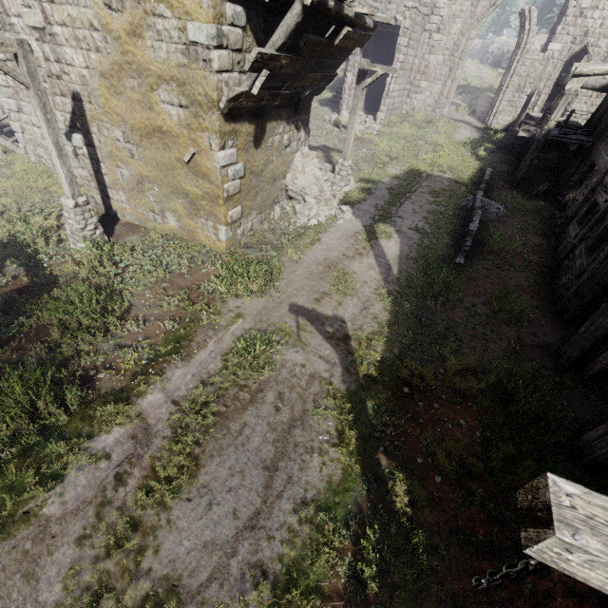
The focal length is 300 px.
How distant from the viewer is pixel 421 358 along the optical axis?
739 cm

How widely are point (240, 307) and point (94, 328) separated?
346 cm

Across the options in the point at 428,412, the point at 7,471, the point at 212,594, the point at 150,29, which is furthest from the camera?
the point at 150,29

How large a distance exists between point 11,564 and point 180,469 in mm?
2172

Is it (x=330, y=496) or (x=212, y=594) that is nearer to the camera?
(x=212, y=594)

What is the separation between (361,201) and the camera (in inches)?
512

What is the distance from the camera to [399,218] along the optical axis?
12.5 metres

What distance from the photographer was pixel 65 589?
3.89 metres

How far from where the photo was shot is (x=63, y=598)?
3830 millimetres

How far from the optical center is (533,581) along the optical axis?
446 centimetres

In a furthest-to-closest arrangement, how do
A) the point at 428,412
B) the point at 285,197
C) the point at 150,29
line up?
the point at 285,197 → the point at 150,29 → the point at 428,412

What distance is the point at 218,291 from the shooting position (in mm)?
8164

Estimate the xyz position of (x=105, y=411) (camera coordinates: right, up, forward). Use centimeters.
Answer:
(-367, -200, 563)

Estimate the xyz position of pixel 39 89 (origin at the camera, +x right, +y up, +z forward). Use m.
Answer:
(-6.34, 5.14, 7.29)

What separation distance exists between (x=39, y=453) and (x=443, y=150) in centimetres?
2297

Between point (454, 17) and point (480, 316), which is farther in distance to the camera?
point (454, 17)

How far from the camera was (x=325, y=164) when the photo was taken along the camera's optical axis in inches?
582

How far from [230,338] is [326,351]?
2.25 metres

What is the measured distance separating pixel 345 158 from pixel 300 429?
473 inches

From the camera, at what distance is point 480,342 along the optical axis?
7.96 metres

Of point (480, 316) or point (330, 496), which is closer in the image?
point (330, 496)

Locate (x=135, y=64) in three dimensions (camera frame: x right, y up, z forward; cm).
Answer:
(-419, 597, 756)

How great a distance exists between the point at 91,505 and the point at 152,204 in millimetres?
8538
